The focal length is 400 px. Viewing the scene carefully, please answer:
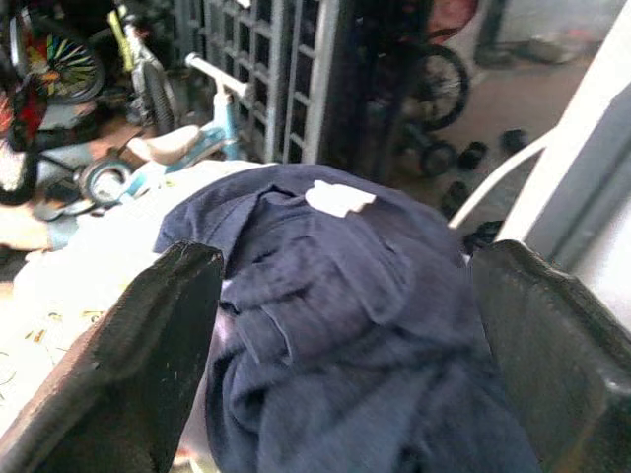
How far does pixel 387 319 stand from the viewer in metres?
0.199

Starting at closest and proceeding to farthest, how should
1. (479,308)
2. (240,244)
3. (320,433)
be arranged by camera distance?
(479,308), (320,433), (240,244)

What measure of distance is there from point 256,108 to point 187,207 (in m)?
1.134

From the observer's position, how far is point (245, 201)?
26.1 centimetres

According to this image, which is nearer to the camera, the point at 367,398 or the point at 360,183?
the point at 367,398

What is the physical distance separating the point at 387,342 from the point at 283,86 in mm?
1089

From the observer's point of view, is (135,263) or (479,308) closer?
(479,308)

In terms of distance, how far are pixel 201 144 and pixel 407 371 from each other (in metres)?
1.173

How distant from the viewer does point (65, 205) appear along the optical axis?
1.249 meters

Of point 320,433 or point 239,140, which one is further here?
point 239,140

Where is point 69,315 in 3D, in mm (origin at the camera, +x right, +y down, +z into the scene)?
(-160, 55, 259)

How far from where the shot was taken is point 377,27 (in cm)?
99.6

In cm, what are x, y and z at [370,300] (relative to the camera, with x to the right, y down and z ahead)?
(2.8, 3.5, 20.4)

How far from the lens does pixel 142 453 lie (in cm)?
6.5

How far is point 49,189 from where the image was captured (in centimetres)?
130.9

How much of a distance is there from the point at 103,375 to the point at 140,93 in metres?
1.559

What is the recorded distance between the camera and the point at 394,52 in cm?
102.3

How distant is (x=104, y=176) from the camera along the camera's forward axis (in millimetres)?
1243

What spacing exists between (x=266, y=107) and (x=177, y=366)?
4.207 ft

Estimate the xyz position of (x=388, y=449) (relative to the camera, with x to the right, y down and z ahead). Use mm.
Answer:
(32, 96, 174)

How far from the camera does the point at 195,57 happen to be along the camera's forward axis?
1254 millimetres

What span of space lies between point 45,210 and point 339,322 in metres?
1.326

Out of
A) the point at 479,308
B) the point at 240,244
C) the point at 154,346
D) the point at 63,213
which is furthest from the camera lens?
the point at 63,213
